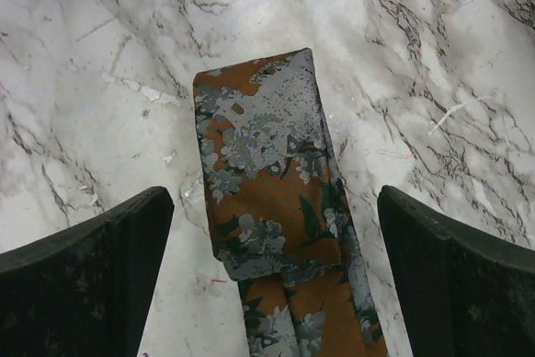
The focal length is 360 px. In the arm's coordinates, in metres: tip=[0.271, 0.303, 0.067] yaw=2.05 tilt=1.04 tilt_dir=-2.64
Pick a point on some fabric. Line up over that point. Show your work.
Fabric: at (281, 229)
Where the gripper would land: (272, 196)
Error right in the picture ≈ 0.004 m
Error up in the picture ≈ -0.014 m
Picture right, in the arm's axes = (cos(yaw), sin(yaw)) = (cos(2.05), sin(2.05)) = (-0.461, 0.887)
Picture up, in the arm's axes = (-sin(yaw), cos(yaw)) = (-0.887, -0.461)
Move = error right × picture right + error up × picture up = 0.004 × (-0.461, 0.887) + (-0.014) × (-0.887, -0.461) = (0.011, 0.010) m
Goal = tip + move = (0.271, 0.303) + (0.011, 0.010) = (0.282, 0.313) m
Distance to move = √(0.011² + 0.010²) = 0.015 m
Lined up before moving (within 0.02 m)? 0.015 < 0.02, so yes
